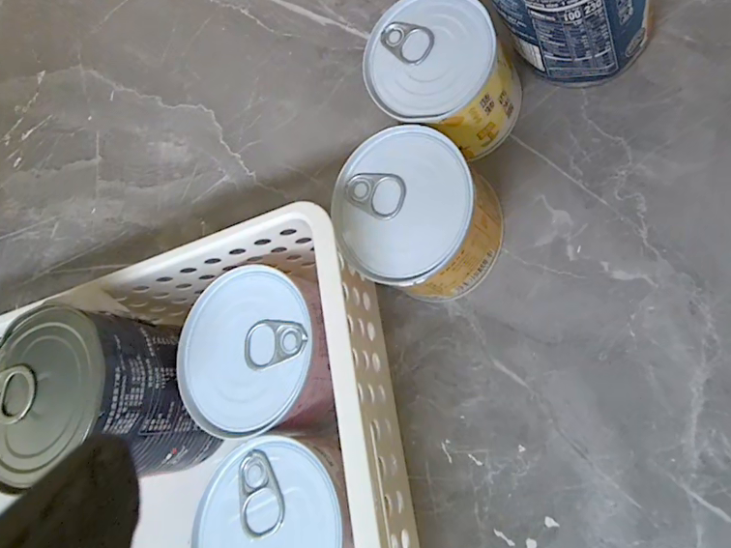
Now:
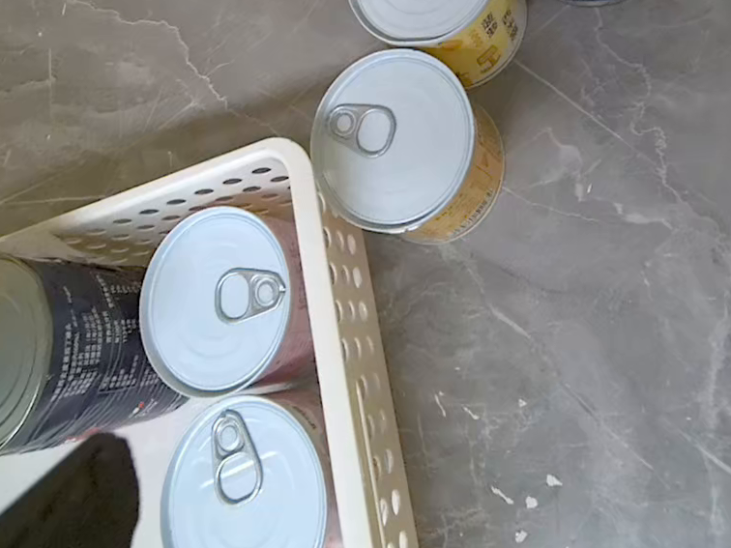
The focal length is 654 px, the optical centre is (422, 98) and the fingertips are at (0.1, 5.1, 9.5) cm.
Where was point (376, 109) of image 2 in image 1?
[388, 177]
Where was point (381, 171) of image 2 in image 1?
[393, 231]
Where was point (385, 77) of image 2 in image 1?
[396, 150]
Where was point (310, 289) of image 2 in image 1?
[331, 339]
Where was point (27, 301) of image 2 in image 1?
[82, 346]
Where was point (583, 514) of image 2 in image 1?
out of view
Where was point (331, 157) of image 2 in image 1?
[349, 219]
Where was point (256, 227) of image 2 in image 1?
[282, 283]
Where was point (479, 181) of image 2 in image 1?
[480, 241]
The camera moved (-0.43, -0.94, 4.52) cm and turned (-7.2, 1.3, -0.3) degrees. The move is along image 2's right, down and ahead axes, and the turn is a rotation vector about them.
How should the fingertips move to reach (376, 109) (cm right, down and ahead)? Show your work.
Same point in image 1: (388, 177)
Lens distortion: small, but non-square pixels can throw off triangulation
Depth ≈ 28.9 cm
Right of the camera = (x - centre x) × depth / focal length = (376 - 422) × 28.9 / 654 = -2.0 cm
Down from the camera = (y - centre y) × depth / focal length = (109 - 98) × 28.9 / 654 = 0.5 cm
From the fingertips = (right, down, depth) - fingertips = (-2.0, 0.5, 28.9) - (0.1, 5.1, 9.5) = (-2.1, -4.6, 19.4) cm
Between the fingers? no
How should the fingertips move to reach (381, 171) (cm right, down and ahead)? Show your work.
Same point in image 1: (393, 231)
Lens distortion: small, but non-square pixels can throw off triangulation
Depth ≈ 28.1 cm
Right of the camera ≈ -1.8 cm
Down from the camera ≈ 2.9 cm
From the fingertips = (right, down, depth) - fingertips = (-1.8, 2.9, 28.1) - (0.1, 5.1, 9.5) = (-1.9, -2.2, 18.6) cm
Between the fingers? no
